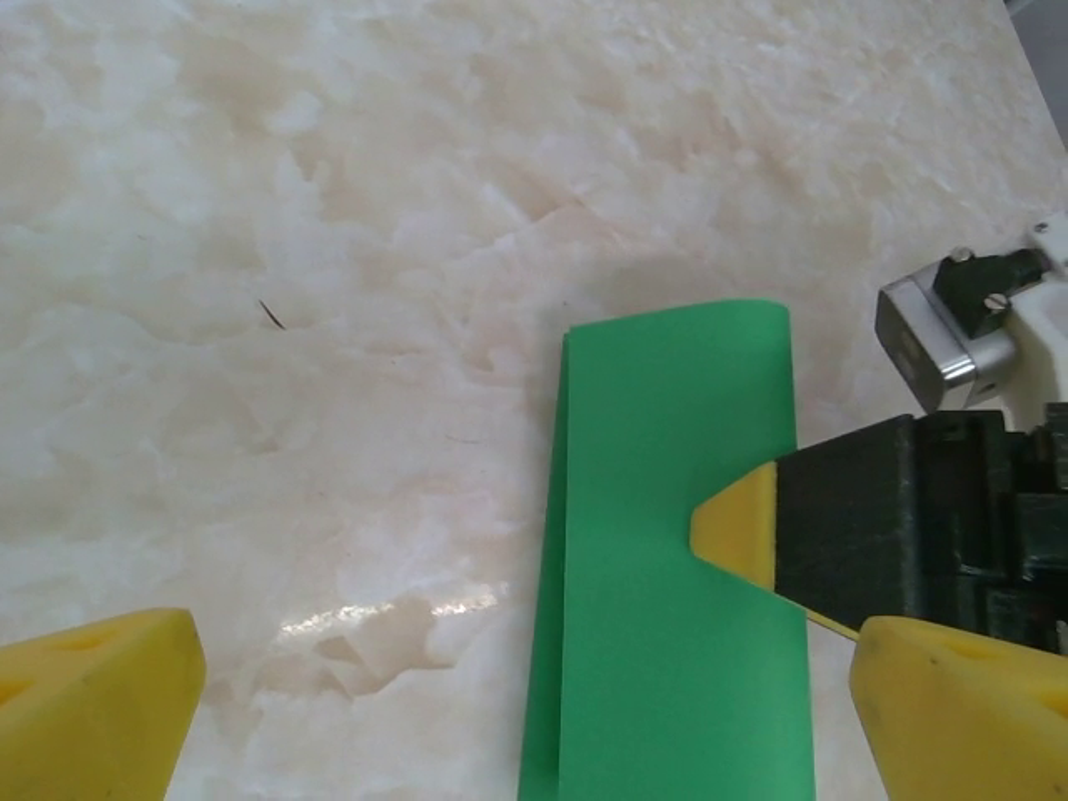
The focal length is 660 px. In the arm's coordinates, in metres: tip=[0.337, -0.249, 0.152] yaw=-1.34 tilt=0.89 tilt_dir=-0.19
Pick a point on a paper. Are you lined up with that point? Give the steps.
Paper: at (668, 569)
Going straight down, the gripper lands at: (335, 636)
Error right in the image ≈ 0.099 m
Error up in the image ≈ 0.023 m
Image right, in the arm's axes = (cos(yaw), sin(yaw)) = (cos(-1.34), sin(-1.34)) = (0.229, -0.973)
Image up, in the arm's axes = (-sin(yaw), cos(yaw)) = (0.973, 0.229)
Move = error right * image right + error up * image up = 0.099 * (0.229, -0.973) + 0.023 * (0.973, 0.229) = (0.045, -0.091) m
Goal = tip + move = (0.337, -0.249) + (0.045, -0.091) = (0.382, -0.340) m
Length of the move = sqrt(0.045^2 + (-0.091)^2) = 0.102 m
Lined up (within 0.02 m)? 0.102 >= 0.02, so no
